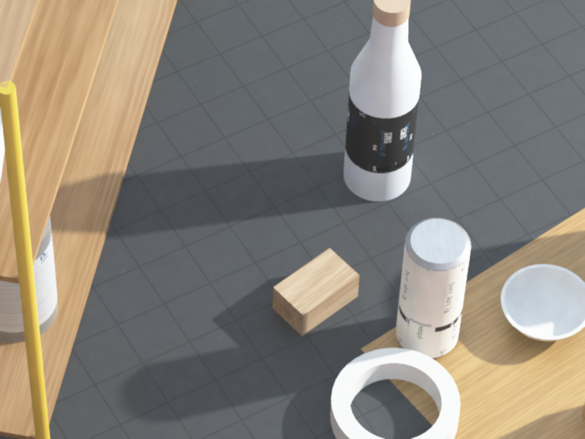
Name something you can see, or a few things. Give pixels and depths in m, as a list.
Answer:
- bottle (382, 107): 2.061 m
- block (315, 291): 2.064 m

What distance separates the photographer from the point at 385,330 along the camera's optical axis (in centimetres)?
207.9

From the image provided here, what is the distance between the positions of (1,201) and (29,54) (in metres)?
0.150

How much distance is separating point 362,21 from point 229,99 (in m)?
0.157

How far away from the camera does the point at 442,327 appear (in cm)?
202.3

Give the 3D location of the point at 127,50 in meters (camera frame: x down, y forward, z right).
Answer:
(-0.155, 2.254, -0.152)

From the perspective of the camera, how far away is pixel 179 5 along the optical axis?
7.540 ft

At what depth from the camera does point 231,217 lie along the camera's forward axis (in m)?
2.148

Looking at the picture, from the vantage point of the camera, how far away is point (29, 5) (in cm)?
169.1

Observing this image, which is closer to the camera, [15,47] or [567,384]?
[15,47]

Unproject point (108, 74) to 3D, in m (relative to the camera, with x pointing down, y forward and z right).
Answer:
(-0.133, 2.236, -0.168)

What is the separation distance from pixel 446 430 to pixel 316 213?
26.2 cm

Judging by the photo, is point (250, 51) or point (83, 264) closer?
point (83, 264)

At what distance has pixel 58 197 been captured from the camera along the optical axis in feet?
7.049

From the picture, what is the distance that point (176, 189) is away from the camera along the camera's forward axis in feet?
7.103

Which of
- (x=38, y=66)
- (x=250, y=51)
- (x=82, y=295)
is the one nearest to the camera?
(x=38, y=66)

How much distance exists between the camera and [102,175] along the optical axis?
7.102 ft

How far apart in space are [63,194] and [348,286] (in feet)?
0.894
